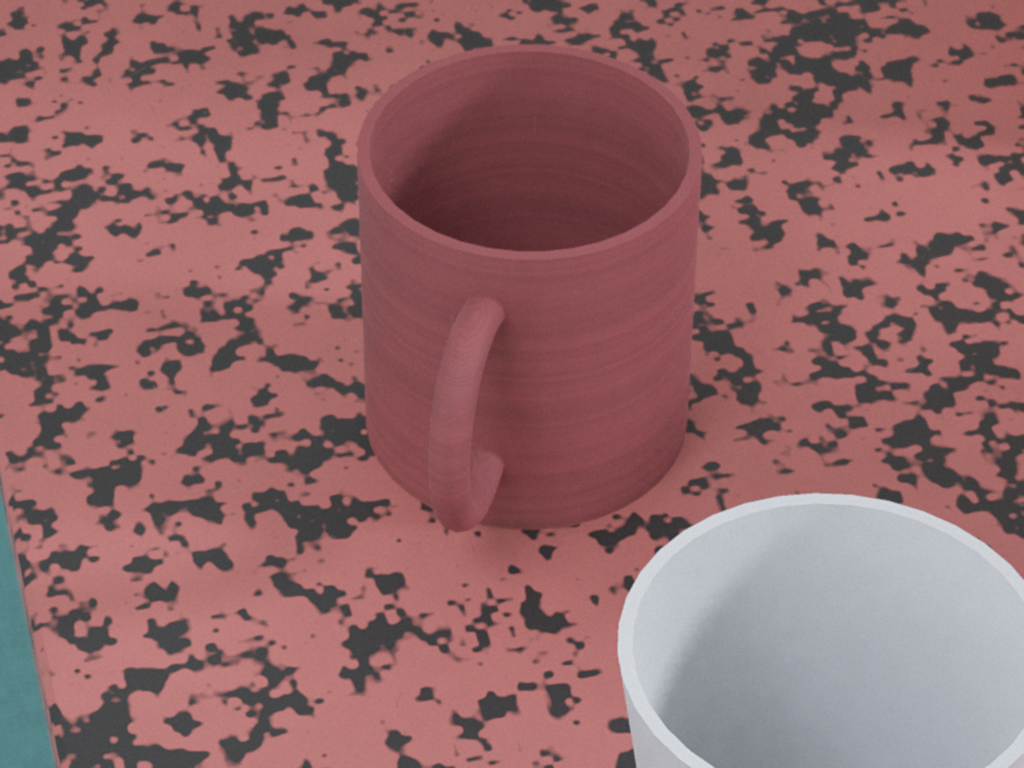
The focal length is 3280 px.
How long is the mug near x=527, y=321 at its longest point? Report lengths in centimetres. Just the number. 12.2
The mug near x=527, y=321: how wide? Report lengths in centimetres. Just the number. 8.2
distance from camera to the mug near x=527, y=321? Report lengths in centimetres. Just the number. 77.8
